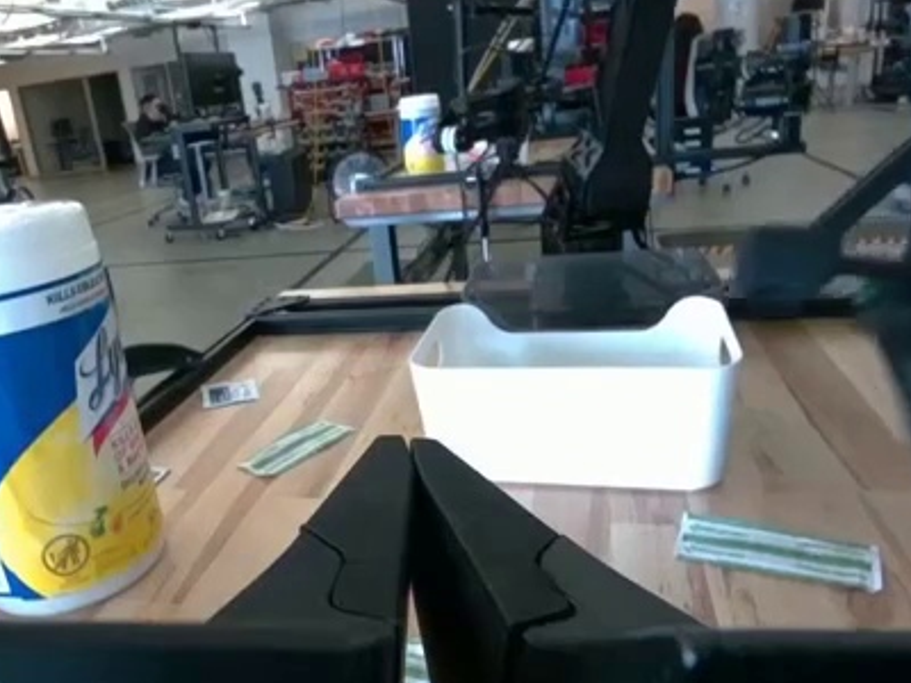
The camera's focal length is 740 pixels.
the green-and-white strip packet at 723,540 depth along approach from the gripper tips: 23.0 centimetres
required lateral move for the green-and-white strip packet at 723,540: Right
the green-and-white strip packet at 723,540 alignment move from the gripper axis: Right 18.2 centimetres / down 16.8 centimetres
